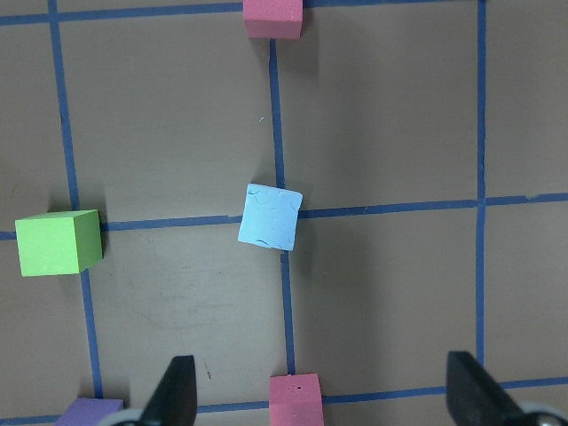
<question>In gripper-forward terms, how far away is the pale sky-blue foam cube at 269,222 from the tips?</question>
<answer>Still 27.3 cm.</answer>
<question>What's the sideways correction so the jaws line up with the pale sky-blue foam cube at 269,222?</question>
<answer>Something like 3.2 cm to the left.</answer>
